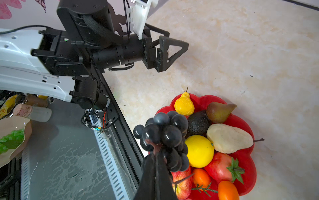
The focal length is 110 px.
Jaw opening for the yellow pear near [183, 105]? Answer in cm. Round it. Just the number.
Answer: 5
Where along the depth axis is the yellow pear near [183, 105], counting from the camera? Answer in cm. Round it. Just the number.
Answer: 30
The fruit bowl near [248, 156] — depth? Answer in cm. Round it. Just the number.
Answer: 25
